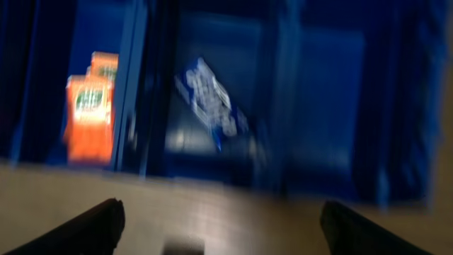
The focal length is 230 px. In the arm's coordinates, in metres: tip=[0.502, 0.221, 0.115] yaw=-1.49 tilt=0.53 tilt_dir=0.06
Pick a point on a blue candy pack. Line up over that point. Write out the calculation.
Blue candy pack: at (200, 88)
Going straight down, the gripper lands at: (224, 168)
Error right in the picture ≈ -0.024 m
Error up in the picture ≈ 0.072 m
Picture right, in the arm's axes = (cos(yaw), sin(yaw)) = (cos(-1.49), sin(-1.49)) = (0.081, -0.997)
Picture up, in the arm's axes = (-sin(yaw), cos(yaw)) = (0.997, 0.081)
Move = error right × picture right + error up × picture up = -0.024 × (0.081, -0.997) + 0.072 × (0.997, 0.081) = (0.070, 0.030) m
Goal = tip + move = (0.502, 0.221) + (0.070, 0.030) = (0.572, 0.251) m
Length of the move = √(0.070² + 0.030²) = 0.076 m
Lined up before the move (within 0.02 m)? 0.076 ≥ 0.02, so no
